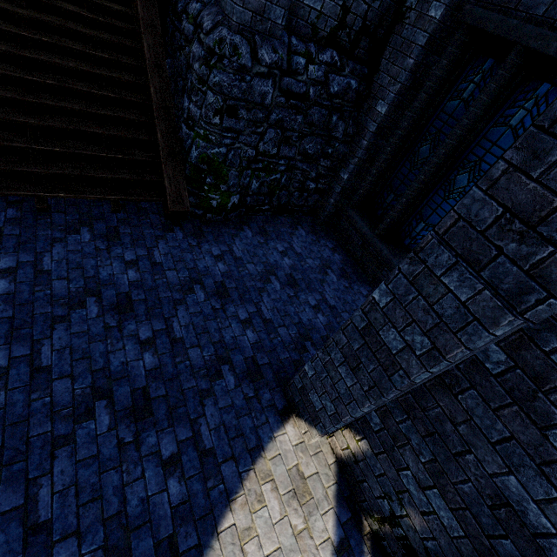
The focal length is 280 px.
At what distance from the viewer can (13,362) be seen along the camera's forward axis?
314cm

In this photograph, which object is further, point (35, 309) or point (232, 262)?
point (232, 262)

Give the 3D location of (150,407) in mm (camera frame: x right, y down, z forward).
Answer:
(-1520, 1541, 3320)

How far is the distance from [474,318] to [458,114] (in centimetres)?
492

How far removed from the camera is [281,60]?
4.70 meters

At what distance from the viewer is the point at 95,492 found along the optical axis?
8.84 feet

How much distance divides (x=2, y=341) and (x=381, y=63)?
7.53 meters

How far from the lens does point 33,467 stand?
2654mm

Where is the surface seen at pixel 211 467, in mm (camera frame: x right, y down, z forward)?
(-752, 2137, 3145)

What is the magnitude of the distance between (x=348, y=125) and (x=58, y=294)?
6184mm

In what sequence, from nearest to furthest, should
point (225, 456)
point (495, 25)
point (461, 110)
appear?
point (225, 456), point (495, 25), point (461, 110)

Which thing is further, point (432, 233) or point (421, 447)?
point (421, 447)

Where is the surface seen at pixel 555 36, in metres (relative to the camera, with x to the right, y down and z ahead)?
(3.55, -3.10, 3.56)

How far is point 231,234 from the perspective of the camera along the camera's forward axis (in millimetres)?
5949

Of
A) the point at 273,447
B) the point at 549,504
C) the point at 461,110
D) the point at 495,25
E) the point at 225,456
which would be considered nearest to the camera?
the point at 549,504

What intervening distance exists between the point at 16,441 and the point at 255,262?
4.07 m

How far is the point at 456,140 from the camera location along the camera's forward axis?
4.79 metres

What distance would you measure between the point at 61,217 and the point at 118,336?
2541 millimetres

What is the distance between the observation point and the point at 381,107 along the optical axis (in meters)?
5.57

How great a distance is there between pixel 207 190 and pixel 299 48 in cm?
296

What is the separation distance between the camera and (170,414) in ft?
11.0

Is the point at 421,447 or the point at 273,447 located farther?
the point at 273,447

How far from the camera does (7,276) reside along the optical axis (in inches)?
147
